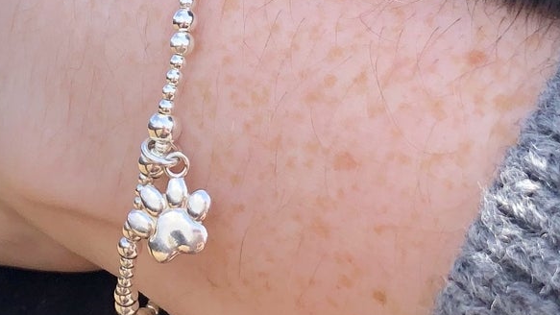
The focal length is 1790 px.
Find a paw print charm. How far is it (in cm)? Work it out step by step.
Position in the image: (170, 219)
Endpoints: (135, 238), (206, 195)
Size in pixels = sqrt((206 - 135)^2 + (238 - 195)^2) = 83 px
Actual size: about 1.1 cm
Distance from the camera = focal length * actual size / size in pixels = 1790 * 1.1 / 83 = 23.7 cm
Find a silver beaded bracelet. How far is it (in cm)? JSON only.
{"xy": [160, 150], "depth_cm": 23.3}
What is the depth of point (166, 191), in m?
0.231
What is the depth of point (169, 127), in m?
0.232
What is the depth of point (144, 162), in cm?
23.2
